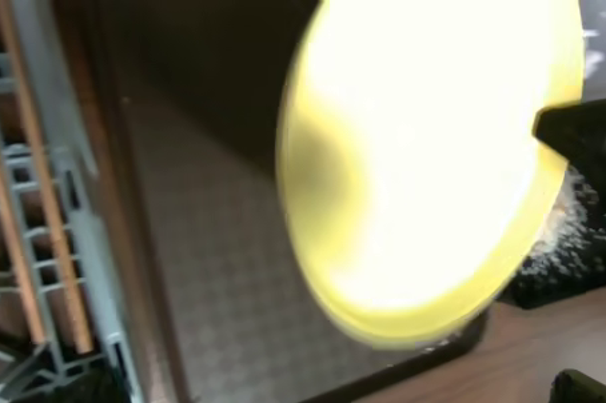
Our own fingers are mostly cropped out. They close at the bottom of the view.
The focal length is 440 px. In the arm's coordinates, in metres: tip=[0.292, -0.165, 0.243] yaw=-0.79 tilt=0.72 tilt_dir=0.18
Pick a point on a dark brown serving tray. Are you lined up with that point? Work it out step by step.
Dark brown serving tray: at (266, 364)
Spot straight below the gripper: (181, 321)
Offset right in the image ~ 0.065 m
Offset up in the image ~ -0.034 m
Image right, in the arm's axes = (cos(yaw), sin(yaw)) = (cos(-0.79), sin(-0.79)) = (0.704, -0.710)
Image up, in the arm's axes = (-sin(yaw), cos(yaw)) = (0.710, 0.704)
Move = offset right * image right + offset up * image up = 0.065 * (0.704, -0.710) + (-0.034) * (0.710, 0.704) = (0.022, -0.070) m
New position = tip + move = (0.292, -0.165) + (0.022, -0.070) = (0.314, -0.235) m
Length of the move = sqrt(0.022**2 + (-0.070)**2) = 0.073 m
Lined up (within 0.02 m)? 0.073 >= 0.02, so no
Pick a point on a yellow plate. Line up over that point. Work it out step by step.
Yellow plate: at (419, 175)
Spot straight below the gripper: (181, 321)
Offset right in the image ~ 0.089 m
Offset up in the image ~ 0.081 m
Image right, in the arm's axes = (cos(yaw), sin(yaw)) = (cos(-0.79), sin(-0.79)) = (0.704, -0.710)
Image up, in the arm's axes = (-sin(yaw), cos(yaw)) = (0.710, 0.704)
Move = offset right * image right + offset up * image up = 0.089 * (0.704, -0.710) + 0.081 * (0.710, 0.704) = (0.120, -0.006) m
New position = tip + move = (0.292, -0.165) + (0.120, -0.006) = (0.412, -0.171) m
Length of the move = sqrt(0.120**2 + (-0.006)**2) = 0.120 m
Lined up before the move (within 0.02 m)? 0.120 >= 0.02, so no
